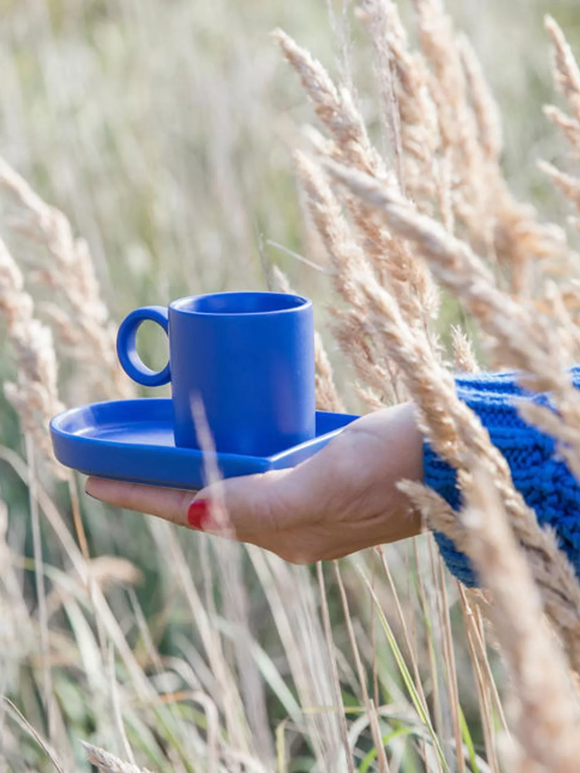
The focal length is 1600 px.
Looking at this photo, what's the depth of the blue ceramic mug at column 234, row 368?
0.820 metres
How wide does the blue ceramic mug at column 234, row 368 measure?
0.108 metres
